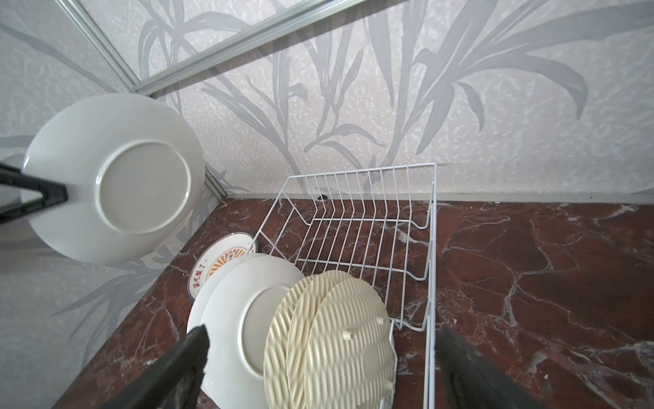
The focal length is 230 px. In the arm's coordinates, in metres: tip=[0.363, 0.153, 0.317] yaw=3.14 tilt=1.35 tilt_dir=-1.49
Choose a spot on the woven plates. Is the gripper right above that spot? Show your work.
Woven plates: pixel (340, 336)
Where the gripper would land: below the image
Error right in the image ≈ -0.041 m
Error up in the image ≈ 0.067 m
Image right, in the arm's axes = (cos(yaw), sin(yaw)) = (cos(3.14), sin(3.14)) = (-1.000, 0.002)
Image up, in the arm's axes = (-sin(yaw), cos(yaw)) = (-0.002, -1.000)
Move = error right * image right + error up * image up = -0.041 * (-1.000, 0.002) + 0.067 * (-0.002, -1.000) = (0.041, -0.067) m
Goal = tip + move = (0.363, 0.153) + (0.041, -0.067) = (0.404, 0.086) m
Length of the move = sqrt(0.041^2 + (-0.067)^2) = 0.079 m
Lined up (within 0.02 m)? 0.079 >= 0.02, so no
